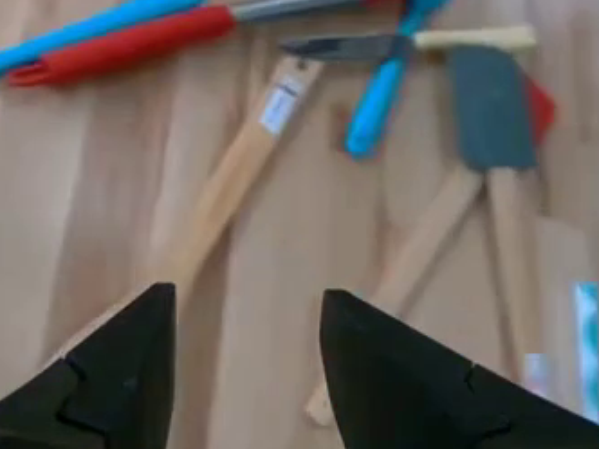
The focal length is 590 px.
1. What's the range from the camera to the blue spatula at (6,58) (centimeters)?
28
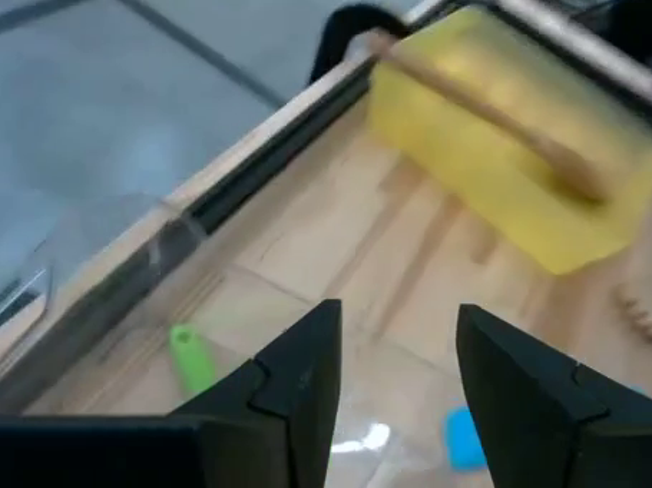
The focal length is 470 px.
2. What's the range from the camera to the green spatula at (191,358) (centimeters)?
29
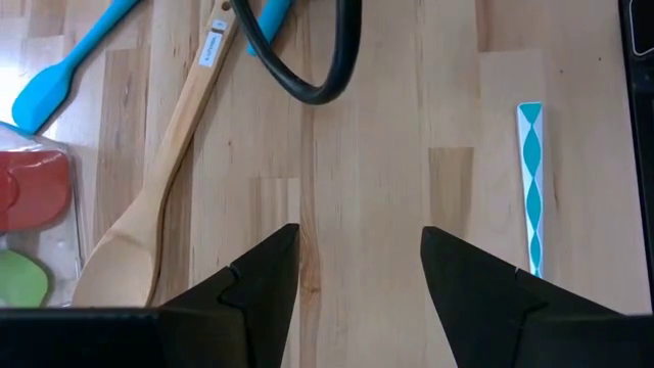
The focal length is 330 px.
3. What's the range from the camera to the wooden spoon at (154,210) (centimeters)?
26
